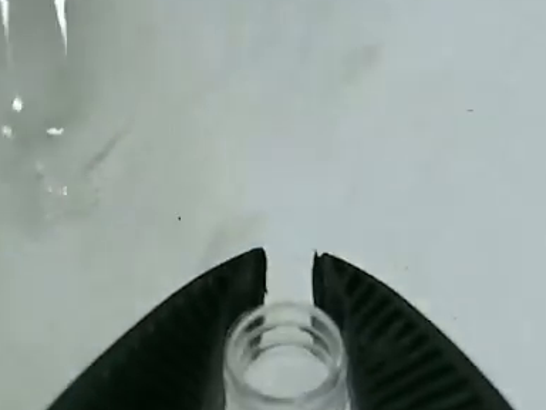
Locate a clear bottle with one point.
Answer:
(285, 379)

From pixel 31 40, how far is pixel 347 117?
0.101 metres

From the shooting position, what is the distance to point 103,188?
204 mm

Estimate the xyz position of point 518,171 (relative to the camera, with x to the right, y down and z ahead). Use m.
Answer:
(0.098, -0.013, 0.249)

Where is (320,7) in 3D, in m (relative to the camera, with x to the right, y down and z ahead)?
(0.016, -0.065, 0.212)

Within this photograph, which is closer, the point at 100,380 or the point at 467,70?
the point at 100,380

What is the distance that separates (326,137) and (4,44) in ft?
0.332

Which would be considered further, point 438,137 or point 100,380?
point 438,137

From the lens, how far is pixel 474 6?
22.8 cm

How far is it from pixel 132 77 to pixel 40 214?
4.9 centimetres

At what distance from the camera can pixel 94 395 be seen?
0.096 metres

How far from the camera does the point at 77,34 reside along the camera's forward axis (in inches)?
7.58

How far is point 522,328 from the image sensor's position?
0.265 m

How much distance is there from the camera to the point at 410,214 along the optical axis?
23.7 cm

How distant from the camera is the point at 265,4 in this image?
0.207 m

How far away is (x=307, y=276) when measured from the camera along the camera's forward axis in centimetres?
22.9

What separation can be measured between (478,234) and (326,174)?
71 millimetres
